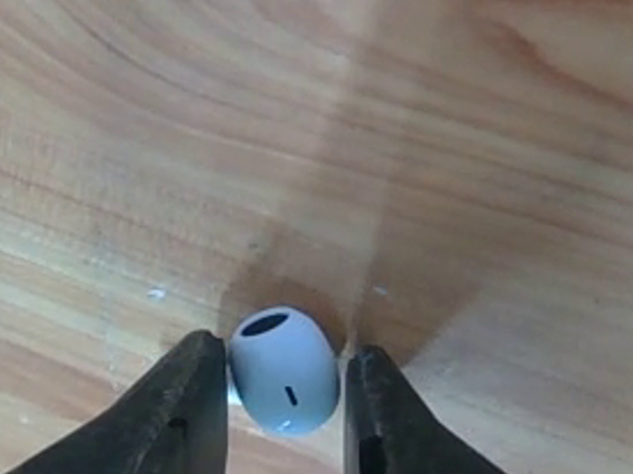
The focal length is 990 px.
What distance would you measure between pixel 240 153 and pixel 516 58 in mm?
39

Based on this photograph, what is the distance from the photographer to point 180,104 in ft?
0.433

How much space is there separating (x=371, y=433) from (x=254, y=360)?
45 mm

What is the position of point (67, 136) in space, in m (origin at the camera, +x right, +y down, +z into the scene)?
(-0.035, -0.014, 0.139)

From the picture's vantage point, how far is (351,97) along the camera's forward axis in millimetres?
125

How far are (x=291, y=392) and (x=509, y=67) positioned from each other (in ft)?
0.190

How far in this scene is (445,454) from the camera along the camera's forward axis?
0.095 m

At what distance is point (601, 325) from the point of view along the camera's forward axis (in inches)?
5.37

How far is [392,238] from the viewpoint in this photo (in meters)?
0.136

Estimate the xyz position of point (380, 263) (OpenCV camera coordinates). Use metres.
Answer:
(0.009, 0.004, 0.139)

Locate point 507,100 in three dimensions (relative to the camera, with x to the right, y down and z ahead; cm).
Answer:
(2.3, -1.7, 12.0)

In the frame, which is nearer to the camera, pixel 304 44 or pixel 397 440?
pixel 397 440

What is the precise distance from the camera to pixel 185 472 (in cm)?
11.2

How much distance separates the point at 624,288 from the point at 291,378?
0.160 ft

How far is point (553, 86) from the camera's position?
11.8 cm

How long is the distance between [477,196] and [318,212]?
22mm

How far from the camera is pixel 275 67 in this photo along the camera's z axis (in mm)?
126

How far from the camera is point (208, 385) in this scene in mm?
134

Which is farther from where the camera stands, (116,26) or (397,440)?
(116,26)

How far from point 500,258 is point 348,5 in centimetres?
4.1
